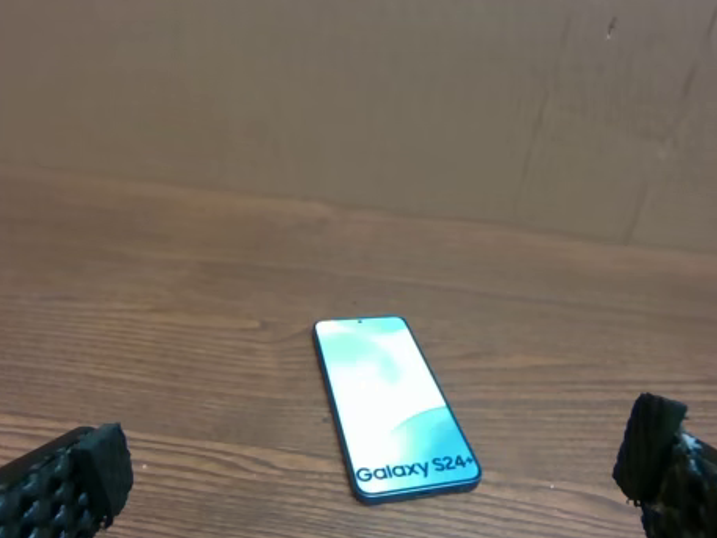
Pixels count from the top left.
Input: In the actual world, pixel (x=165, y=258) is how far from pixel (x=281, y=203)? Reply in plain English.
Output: Approximately 6.7 in.
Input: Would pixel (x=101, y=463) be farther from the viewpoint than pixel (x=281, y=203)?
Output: No
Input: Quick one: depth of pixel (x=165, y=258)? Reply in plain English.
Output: Depth: 18.3 in.
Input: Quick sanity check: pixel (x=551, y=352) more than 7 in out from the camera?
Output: Yes
